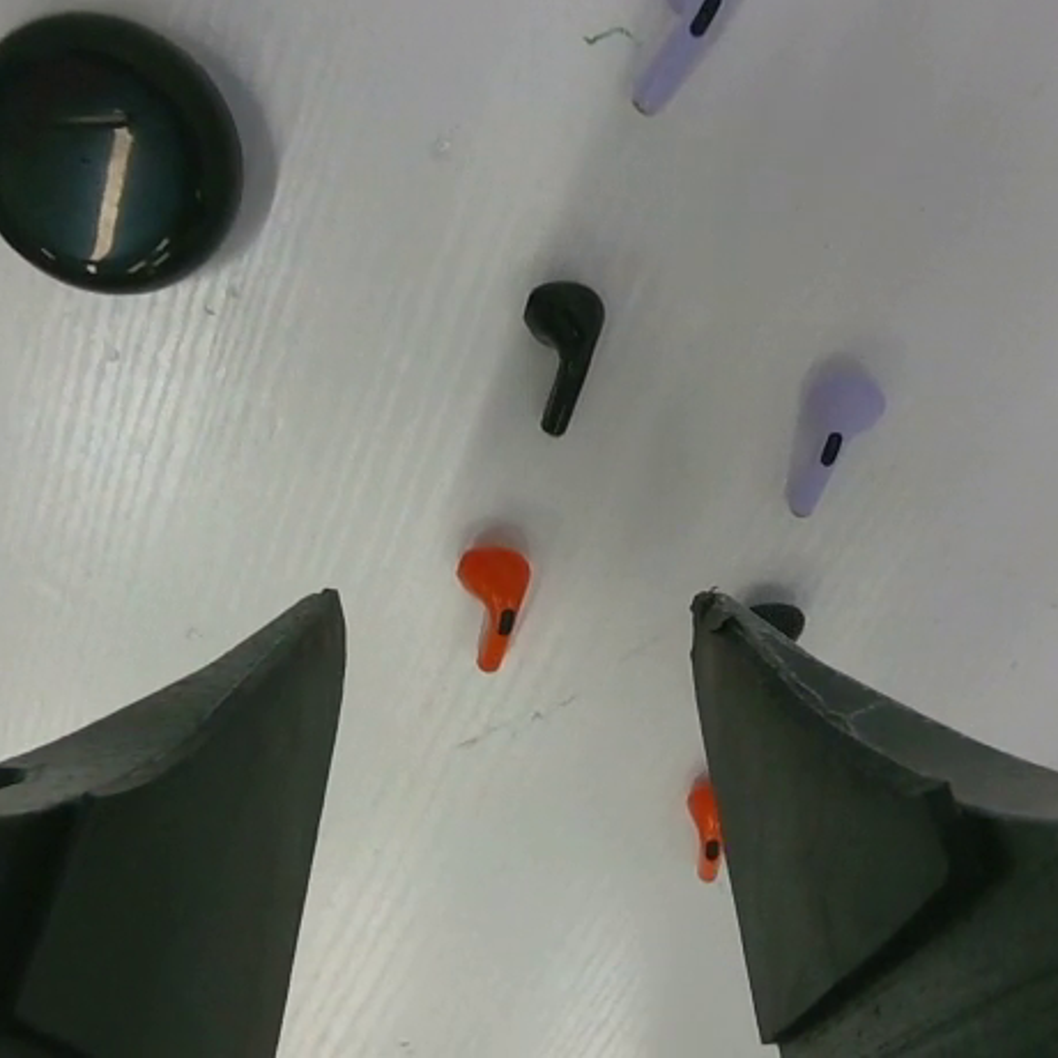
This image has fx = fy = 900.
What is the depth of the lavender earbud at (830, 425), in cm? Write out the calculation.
True span ≈ 2.9 cm
Edges: (787, 484), (866, 376)
Span in pixels = √((866 − 787)² + (484 − 376)²) = 134 px
Depth = focal length × true span / span in pixels = 900 × 2.9 / 134 = 19.5 cm
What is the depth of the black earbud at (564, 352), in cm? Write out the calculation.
True span ≈ 3.1 cm
Edges: (564, 284), (564, 431)
Span in pixels = 431 − 284 = 147 px
Depth = focal length × true span / span in pixels = 900 × 3.1 / 147 = 19.0 cm
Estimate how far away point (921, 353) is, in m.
0.195
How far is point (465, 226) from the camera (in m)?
0.183
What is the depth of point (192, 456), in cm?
19.7
